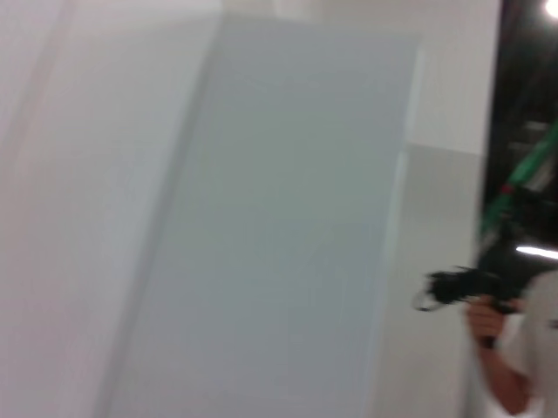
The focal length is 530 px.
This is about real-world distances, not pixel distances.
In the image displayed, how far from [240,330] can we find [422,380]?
40.76 inches

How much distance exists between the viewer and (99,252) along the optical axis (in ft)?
2.279

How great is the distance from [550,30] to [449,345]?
8.183 feet

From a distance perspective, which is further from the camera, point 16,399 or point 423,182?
point 423,182

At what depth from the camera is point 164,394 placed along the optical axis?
82.0 centimetres

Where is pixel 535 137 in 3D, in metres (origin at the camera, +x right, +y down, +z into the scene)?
(1.981, -0.564, 4.051)

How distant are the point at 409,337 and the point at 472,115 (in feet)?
2.718

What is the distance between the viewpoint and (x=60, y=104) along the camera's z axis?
1.861 feet

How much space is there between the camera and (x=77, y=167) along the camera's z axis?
61.5cm

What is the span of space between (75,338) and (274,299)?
0.311m

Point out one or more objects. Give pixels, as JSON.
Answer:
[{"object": "person", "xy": [498, 331]}]

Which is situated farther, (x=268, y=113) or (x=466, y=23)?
(x=466, y=23)

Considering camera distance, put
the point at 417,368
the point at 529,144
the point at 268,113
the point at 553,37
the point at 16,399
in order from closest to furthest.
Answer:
the point at 16,399 < the point at 268,113 < the point at 417,368 < the point at 553,37 < the point at 529,144

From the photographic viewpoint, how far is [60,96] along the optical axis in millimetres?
564

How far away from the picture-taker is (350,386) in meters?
0.804

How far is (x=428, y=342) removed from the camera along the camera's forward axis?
1701 mm

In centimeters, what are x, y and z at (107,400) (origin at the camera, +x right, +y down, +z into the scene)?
(-24.0, 27.4, 77.6)

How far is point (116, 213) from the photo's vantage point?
28.36 inches
